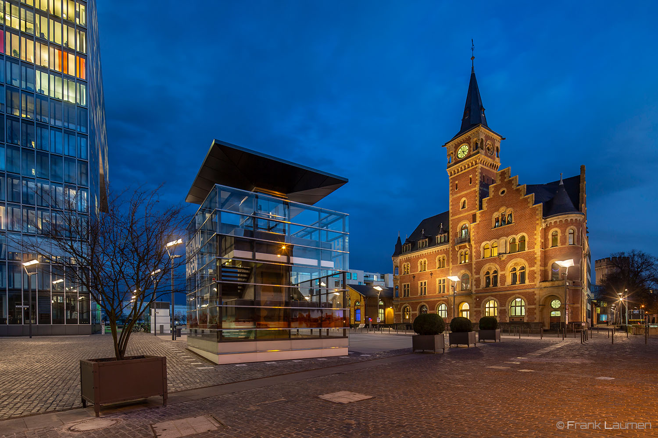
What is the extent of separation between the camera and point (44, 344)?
995 inches

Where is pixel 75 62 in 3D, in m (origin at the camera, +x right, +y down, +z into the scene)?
(-27.69, -17.09, 41.97)

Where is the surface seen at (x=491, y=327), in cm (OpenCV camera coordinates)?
(1091, 731, 2584)

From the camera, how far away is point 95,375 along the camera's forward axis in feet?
23.6

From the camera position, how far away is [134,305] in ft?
26.7

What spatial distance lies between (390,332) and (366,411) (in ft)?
121

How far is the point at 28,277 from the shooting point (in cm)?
3312

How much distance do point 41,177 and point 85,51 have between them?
15.5 m

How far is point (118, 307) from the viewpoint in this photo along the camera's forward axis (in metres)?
8.84

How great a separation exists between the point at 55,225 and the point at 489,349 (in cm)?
1959

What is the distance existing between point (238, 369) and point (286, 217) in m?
7.05

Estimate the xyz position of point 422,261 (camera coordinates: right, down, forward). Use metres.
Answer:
(14.96, 6.76, 61.34)

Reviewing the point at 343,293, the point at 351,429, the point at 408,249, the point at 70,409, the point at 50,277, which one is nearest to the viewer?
the point at 351,429

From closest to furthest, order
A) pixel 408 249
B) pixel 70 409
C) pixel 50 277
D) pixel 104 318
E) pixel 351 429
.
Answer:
pixel 351 429 → pixel 70 409 → pixel 50 277 → pixel 104 318 → pixel 408 249

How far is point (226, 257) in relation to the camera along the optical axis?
1563 centimetres

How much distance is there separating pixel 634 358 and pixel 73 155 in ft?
160

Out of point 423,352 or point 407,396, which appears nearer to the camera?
point 407,396

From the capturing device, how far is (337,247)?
19.0 metres

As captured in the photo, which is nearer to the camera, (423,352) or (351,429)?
(351,429)

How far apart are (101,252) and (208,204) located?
343 inches

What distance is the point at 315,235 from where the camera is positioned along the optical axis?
18.4 meters

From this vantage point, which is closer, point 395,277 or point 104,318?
point 104,318

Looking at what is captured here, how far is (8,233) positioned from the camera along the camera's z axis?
36500 millimetres
